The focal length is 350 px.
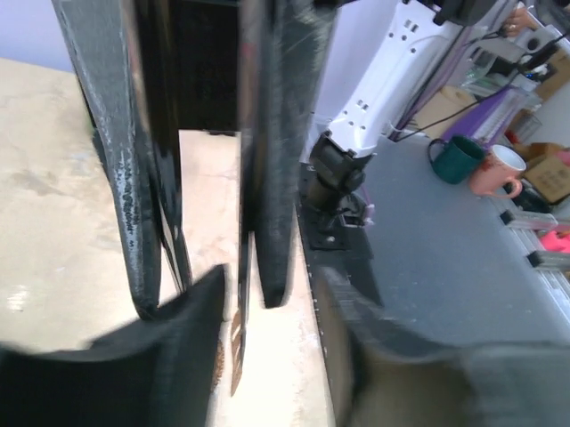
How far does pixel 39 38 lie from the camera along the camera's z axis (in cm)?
60.5

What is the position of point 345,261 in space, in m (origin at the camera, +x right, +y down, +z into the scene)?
(0.087, 0.072, 0.556)

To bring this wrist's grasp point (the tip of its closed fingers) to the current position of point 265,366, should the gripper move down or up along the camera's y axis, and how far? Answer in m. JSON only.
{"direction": "down", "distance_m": 0.157}

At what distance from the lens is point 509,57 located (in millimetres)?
746

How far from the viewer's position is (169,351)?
0.274 feet

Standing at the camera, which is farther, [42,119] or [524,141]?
[524,141]

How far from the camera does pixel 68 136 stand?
1.785 ft

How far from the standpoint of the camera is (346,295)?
10.7 centimetres

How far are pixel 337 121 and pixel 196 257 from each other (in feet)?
0.90

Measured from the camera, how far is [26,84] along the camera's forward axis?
58.9cm

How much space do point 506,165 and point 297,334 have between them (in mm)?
596

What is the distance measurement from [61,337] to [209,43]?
379 mm

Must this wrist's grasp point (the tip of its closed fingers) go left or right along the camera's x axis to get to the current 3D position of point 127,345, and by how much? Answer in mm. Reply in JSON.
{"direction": "left", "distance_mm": 24}

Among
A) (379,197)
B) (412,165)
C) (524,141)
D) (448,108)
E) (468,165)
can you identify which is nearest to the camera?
(379,197)

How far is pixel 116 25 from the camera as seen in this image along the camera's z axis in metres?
0.08

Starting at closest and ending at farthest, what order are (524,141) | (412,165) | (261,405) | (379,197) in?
(261,405) → (379,197) → (412,165) → (524,141)

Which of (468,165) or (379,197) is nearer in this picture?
(379,197)

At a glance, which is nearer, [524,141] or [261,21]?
[261,21]

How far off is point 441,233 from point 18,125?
2.482 ft

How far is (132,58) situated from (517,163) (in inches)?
34.28

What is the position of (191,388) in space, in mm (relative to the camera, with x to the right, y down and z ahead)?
(-30, 51, 103)

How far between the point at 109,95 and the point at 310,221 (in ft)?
1.67

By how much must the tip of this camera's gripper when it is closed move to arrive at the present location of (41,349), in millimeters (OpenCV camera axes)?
(-248, 112, 204)

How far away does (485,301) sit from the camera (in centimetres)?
60.5

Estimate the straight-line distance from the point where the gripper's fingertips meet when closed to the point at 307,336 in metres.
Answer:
0.34

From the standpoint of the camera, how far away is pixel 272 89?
0.09 m

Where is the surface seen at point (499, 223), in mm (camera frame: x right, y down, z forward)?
(472, 17, 778)
